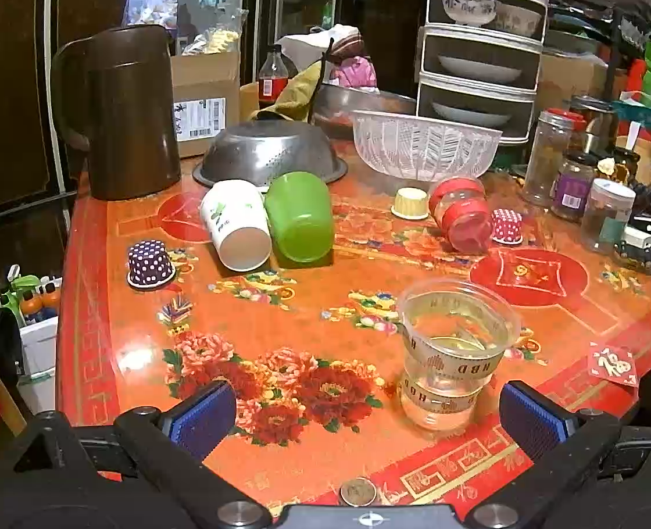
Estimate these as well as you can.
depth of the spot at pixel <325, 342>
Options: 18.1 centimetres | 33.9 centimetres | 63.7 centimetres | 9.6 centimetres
33.9 centimetres
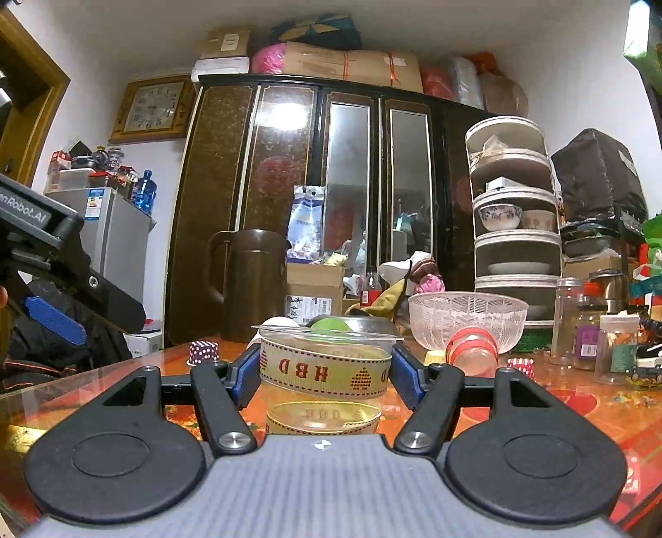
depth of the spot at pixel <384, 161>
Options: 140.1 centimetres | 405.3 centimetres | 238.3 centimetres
140.1 centimetres
